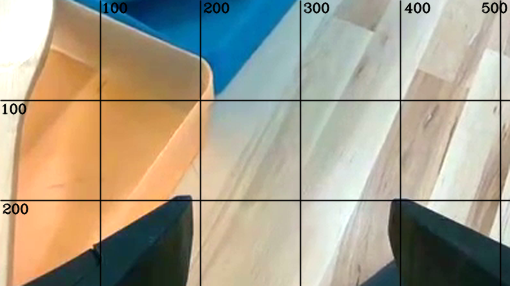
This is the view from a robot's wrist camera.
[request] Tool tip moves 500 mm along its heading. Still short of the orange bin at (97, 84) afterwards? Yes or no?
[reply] no
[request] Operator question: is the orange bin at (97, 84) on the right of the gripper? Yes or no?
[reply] no
